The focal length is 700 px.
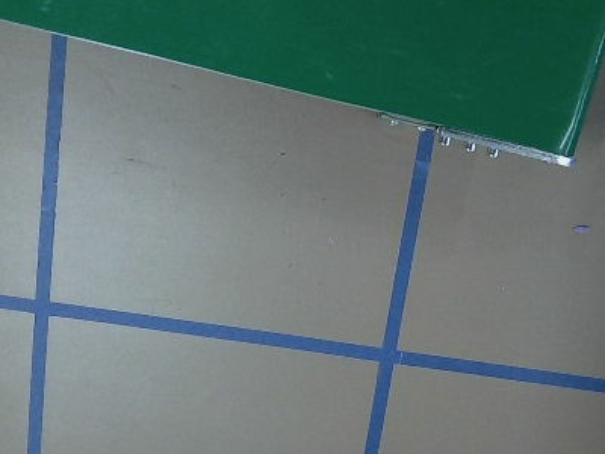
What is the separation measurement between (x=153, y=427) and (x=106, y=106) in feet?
0.750

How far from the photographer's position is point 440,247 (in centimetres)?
47.1

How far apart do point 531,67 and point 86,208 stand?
300 millimetres

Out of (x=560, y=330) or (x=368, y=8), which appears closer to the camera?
(x=368, y=8)

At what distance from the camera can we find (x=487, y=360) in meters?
0.483

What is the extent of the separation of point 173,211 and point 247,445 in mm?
178

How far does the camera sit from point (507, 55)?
0.376 meters

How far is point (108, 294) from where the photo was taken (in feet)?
1.621

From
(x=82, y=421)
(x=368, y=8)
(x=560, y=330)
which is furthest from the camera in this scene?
(x=82, y=421)

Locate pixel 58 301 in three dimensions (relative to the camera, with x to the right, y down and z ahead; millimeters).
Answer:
(-170, 53, 498)

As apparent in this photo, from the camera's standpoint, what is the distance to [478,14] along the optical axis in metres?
0.374

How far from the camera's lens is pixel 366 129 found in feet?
1.510

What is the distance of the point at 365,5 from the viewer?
378 millimetres

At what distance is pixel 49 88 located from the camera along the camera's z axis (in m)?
0.471

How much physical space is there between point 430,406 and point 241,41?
281 mm

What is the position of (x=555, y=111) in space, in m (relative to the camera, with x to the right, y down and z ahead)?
(0.139, -0.064, 0.379)

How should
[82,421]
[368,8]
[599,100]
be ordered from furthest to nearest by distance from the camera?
[82,421] → [599,100] → [368,8]

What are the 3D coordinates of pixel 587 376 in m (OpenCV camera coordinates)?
(0.202, 0.105, 0.480)

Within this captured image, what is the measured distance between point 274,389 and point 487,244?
182 mm

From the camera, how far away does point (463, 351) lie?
1.585 feet

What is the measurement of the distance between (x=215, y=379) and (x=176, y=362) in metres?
0.030

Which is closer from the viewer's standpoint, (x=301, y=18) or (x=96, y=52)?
(x=301, y=18)

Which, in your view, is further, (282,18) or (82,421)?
(82,421)
